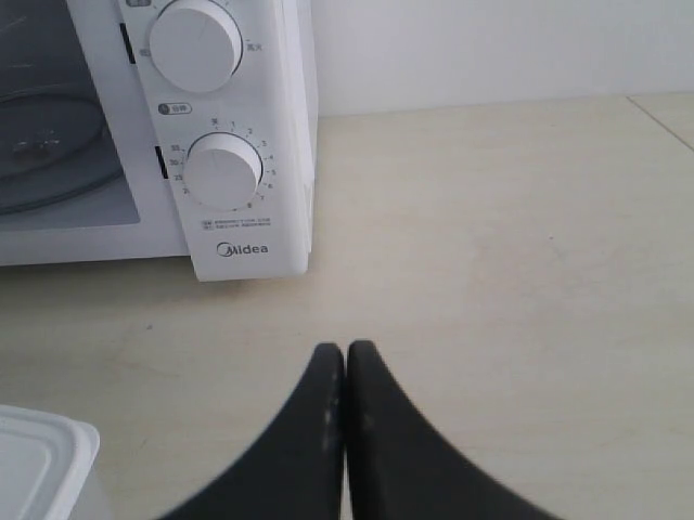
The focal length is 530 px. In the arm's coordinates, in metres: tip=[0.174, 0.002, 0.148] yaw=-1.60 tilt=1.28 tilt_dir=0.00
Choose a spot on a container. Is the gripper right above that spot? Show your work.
Container: pixel (33, 460)
Where the gripper would land: below the image
Error right in the image ≈ -0.126 m
Error up in the image ≈ 0.038 m
Image right, in the arm's axes = (cos(yaw), sin(yaw)) = (cos(-1.60), sin(-1.60)) = (-0.029, -1.000)
Image up, in the arm's axes = (-sin(yaw), cos(yaw)) = (1.000, -0.029)
Move = error right · image right + error up · image up = -0.126 · (-0.029, -1.000) + 0.038 · (1.000, -0.029) = (0.042, 0.125) m
Target = tip + move = (0.174, 0.002) + (0.042, 0.125) = (0.216, 0.127) m
Length of the move = √(0.042² + 0.125²) = 0.132 m
Lined up (within 0.02 m)? 0.132 ≥ 0.02, so no
